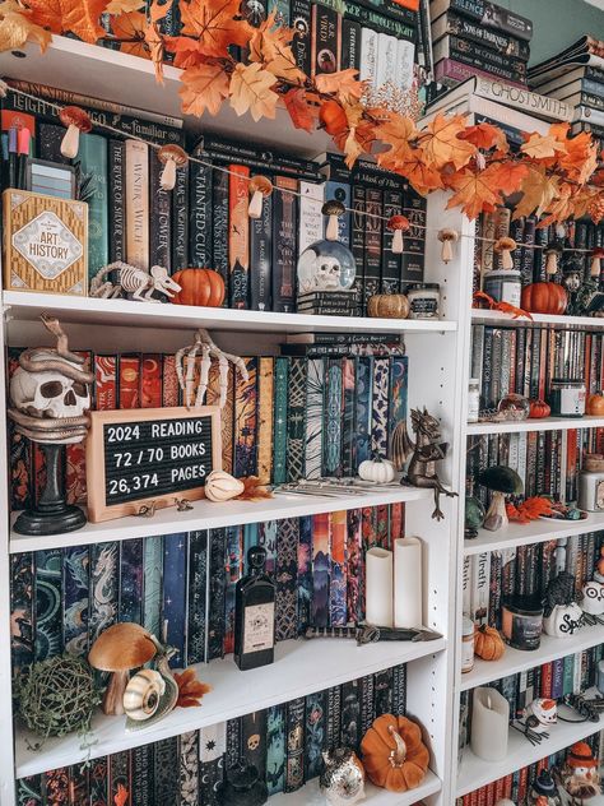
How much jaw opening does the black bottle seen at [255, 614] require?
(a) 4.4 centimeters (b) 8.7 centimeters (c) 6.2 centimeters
c

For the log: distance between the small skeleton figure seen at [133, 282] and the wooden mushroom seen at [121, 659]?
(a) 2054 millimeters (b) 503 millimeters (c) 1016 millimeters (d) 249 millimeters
b

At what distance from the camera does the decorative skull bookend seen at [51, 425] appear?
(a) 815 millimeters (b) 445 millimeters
a

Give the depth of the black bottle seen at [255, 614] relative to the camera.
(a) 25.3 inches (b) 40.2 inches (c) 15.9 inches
b

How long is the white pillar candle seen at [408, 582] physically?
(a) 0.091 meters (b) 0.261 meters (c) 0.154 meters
c

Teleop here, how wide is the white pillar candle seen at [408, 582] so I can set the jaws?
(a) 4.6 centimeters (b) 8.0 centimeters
a

